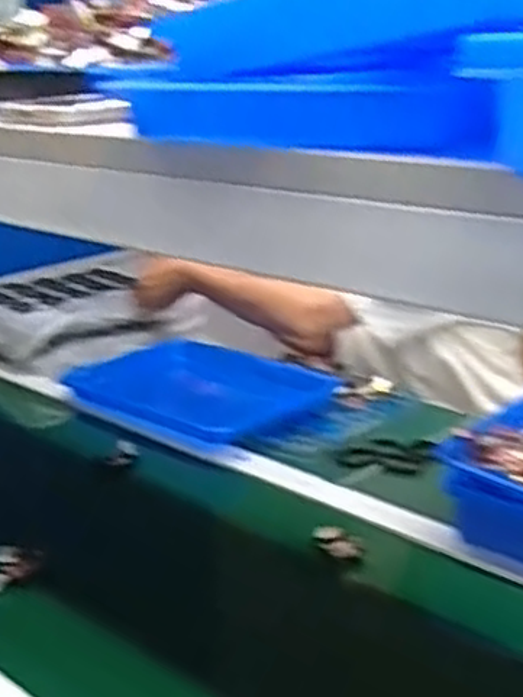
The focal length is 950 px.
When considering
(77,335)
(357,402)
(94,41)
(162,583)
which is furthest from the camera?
(77,335)

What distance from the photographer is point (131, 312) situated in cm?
142.0

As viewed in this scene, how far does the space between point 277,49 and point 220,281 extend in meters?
0.869

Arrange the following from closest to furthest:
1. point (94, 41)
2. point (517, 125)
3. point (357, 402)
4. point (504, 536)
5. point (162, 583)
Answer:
point (517, 125) → point (94, 41) → point (504, 536) → point (162, 583) → point (357, 402)

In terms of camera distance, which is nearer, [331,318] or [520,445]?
[520,445]

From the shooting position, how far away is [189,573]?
1.049 m

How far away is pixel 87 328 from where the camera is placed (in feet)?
4.502

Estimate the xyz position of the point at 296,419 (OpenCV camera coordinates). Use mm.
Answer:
(41, 84, 1109)

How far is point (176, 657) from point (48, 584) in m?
0.212

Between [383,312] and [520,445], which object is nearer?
[520,445]

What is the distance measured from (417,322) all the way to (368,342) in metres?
0.076

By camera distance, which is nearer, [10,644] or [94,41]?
[94,41]

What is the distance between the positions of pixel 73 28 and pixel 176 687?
0.714 metres

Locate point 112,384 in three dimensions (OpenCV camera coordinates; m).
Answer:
(-0.208, 0.051, 1.316)

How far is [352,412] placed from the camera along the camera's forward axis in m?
1.158

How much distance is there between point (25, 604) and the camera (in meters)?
0.855

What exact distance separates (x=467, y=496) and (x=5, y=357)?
0.758m

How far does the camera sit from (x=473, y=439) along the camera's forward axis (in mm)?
893

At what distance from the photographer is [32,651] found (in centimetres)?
88.4

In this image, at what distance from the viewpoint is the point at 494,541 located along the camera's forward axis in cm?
86.2

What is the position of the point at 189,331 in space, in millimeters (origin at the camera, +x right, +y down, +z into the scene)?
(-115, -26, 1501)

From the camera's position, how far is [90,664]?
37.57 inches

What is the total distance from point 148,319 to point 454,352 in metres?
0.461
